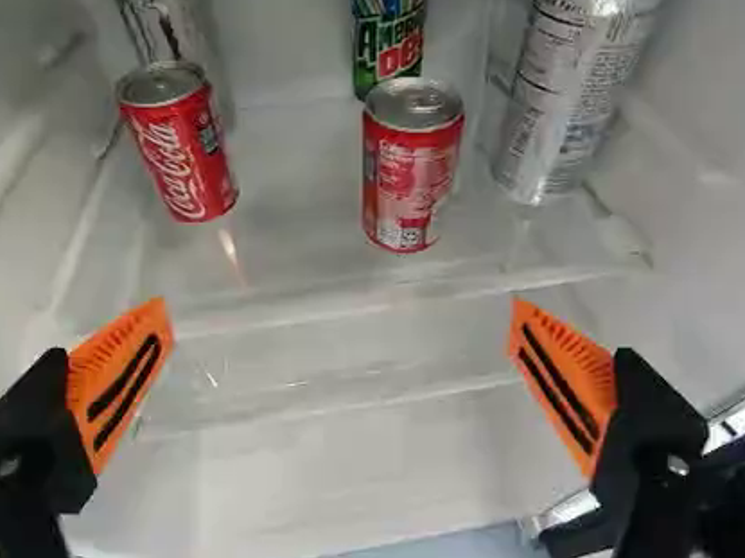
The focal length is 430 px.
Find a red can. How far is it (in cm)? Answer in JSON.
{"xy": [166, 97], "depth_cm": 25.8}
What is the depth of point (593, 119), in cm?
26.2
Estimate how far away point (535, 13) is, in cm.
24.4
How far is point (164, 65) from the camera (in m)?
0.29
